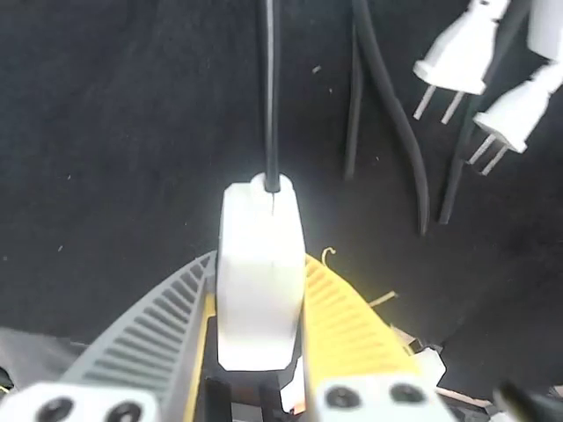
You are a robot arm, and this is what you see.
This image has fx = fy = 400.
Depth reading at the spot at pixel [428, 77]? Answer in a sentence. Measured from the camera, the spot at pixel [428, 77] is 5.4 in away.
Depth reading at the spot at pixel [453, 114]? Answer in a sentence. Measured from the camera, the spot at pixel [453, 114] is 6.2 in away.
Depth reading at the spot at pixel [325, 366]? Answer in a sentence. Measured from the camera, the spot at pixel [325, 366] is 3.4 in away.
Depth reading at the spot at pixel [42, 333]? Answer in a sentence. Measured from the camera, the spot at pixel [42, 333] is 8.2 in away.
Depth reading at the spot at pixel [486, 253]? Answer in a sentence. Measured from the camera, the spot at pixel [486, 253] is 8.5 in away.
